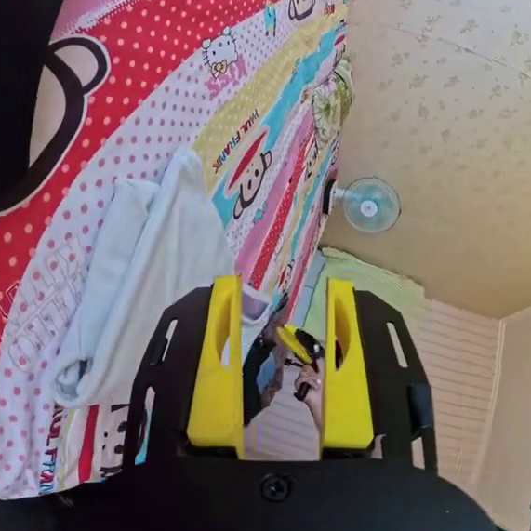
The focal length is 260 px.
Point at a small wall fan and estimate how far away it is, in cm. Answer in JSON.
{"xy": [369, 205], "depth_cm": 144.4}
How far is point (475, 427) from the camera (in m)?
2.178
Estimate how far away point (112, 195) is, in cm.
22.5
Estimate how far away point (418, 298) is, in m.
2.444
